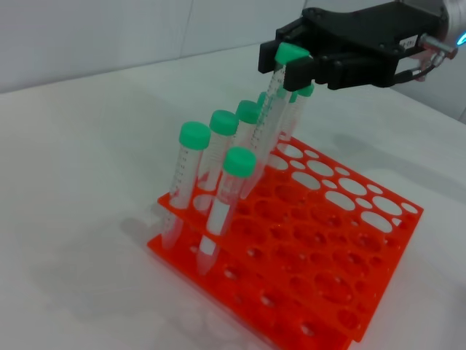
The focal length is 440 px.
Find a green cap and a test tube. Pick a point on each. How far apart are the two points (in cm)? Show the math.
Green cap: pixel (240, 160), depth: about 28.4 cm
Test tube: pixel (194, 135), depth: about 29.2 cm
Difference in the image plane: about 3.4 cm
Depth difference = 29.2 - 28.4 = 0.8 cm
Straight-line distance = sqrt(difference in the image plane^2 + depth difference^2) = sqrt(3.4^2 + 0.8^2) = 3.5 cm
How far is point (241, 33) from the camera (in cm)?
82.6
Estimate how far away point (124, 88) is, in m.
0.57
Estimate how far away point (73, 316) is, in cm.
29.4
